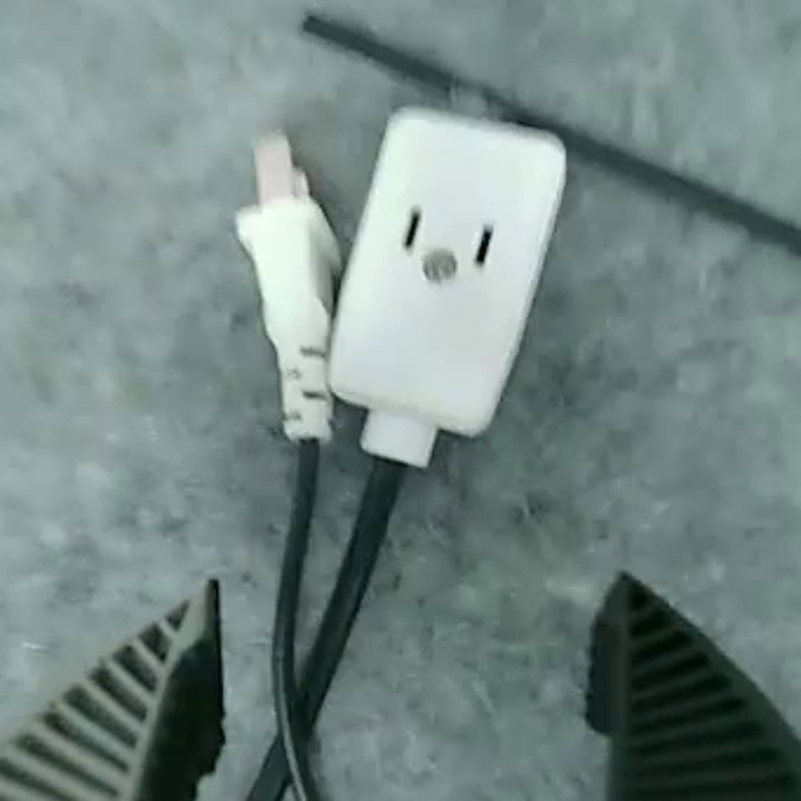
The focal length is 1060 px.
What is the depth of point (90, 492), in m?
0.199
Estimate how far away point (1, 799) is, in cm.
9.0
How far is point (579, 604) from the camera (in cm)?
18.2
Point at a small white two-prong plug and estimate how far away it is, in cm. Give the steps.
Pixel: (287, 236)
Opposite edges: (263, 139), (330, 417)
Span in the image = √((330 − 263)² + (417 − 139)²) = 286 px
Real span ≈ 5.2 cm
Depth = focal length × real span ÷ span in the image = 1060 × 5.2 ÷ 286 = 19.3 cm
